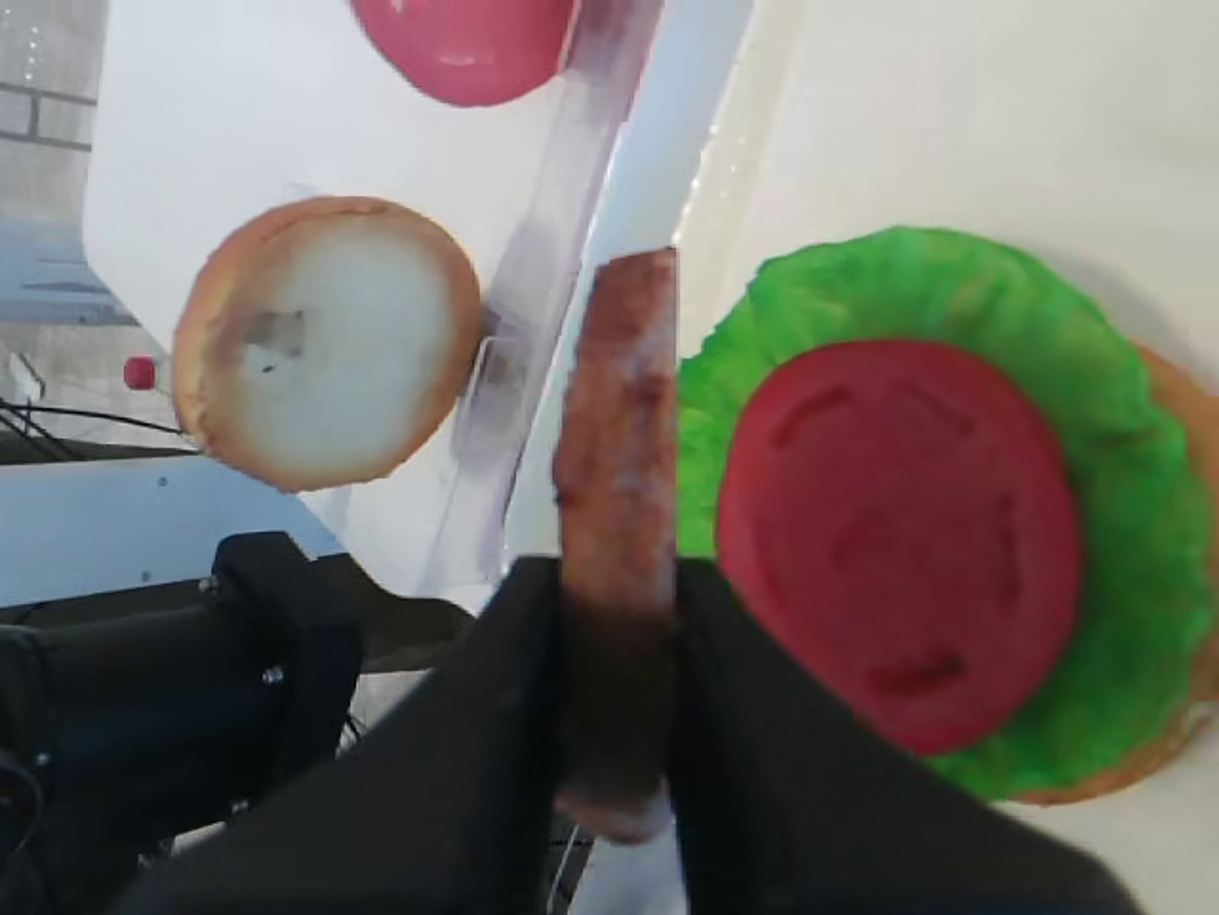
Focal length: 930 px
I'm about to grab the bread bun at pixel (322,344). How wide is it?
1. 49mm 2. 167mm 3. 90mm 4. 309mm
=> 3. 90mm
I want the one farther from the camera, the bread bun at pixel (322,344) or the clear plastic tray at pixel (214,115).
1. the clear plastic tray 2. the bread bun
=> 1. the clear plastic tray
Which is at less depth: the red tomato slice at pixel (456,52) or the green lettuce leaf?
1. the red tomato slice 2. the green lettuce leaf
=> 2. the green lettuce leaf
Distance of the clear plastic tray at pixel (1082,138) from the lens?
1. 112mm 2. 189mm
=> 2. 189mm
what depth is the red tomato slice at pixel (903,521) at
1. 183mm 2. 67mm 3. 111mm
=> 1. 183mm
